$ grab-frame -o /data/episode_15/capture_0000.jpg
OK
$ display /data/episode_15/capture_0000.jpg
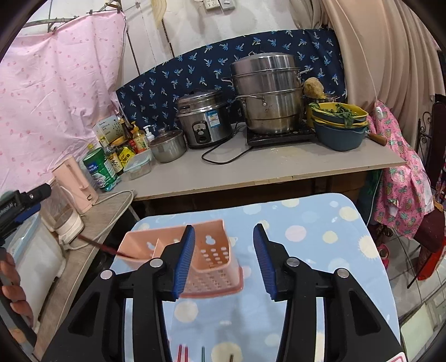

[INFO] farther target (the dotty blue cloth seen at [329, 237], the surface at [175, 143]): surface at [175, 143]
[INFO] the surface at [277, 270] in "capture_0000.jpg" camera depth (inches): 3
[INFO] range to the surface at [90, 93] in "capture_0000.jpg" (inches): 28
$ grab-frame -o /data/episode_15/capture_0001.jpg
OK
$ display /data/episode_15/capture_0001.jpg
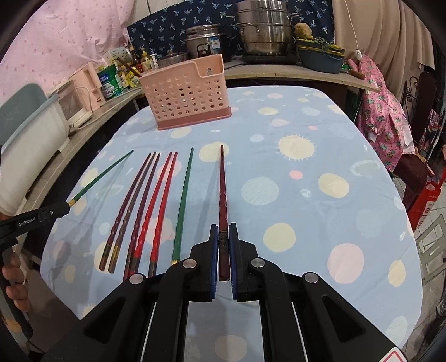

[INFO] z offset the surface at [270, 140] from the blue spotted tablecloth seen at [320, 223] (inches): 5
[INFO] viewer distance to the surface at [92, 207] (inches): 10
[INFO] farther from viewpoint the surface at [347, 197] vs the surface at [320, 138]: surface at [320, 138]
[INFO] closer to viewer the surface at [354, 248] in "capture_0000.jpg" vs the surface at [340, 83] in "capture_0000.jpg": surface at [354, 248] in "capture_0000.jpg"
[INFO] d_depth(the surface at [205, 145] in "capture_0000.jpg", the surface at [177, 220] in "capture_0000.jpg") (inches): 12
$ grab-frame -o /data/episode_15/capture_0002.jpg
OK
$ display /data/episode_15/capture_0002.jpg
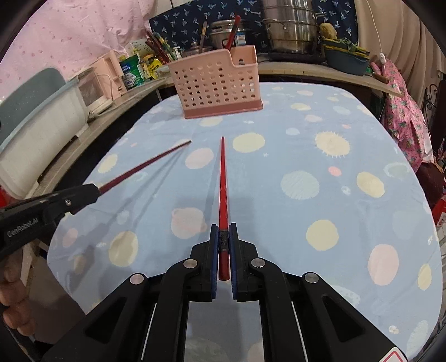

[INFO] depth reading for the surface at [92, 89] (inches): 22
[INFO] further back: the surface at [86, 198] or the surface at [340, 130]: surface at [340, 130]
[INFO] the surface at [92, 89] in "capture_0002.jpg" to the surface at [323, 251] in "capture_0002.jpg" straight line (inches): 38
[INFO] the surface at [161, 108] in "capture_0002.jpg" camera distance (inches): 20
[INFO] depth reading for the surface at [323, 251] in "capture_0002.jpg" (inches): 5
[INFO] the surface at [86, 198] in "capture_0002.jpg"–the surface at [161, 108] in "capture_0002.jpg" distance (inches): 18
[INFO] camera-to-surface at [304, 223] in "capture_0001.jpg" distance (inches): 7
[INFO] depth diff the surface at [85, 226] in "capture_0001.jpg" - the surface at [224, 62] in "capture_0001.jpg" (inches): -23
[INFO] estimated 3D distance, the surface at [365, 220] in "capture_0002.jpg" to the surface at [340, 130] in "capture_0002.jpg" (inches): 7
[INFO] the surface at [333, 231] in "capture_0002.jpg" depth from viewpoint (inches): 6
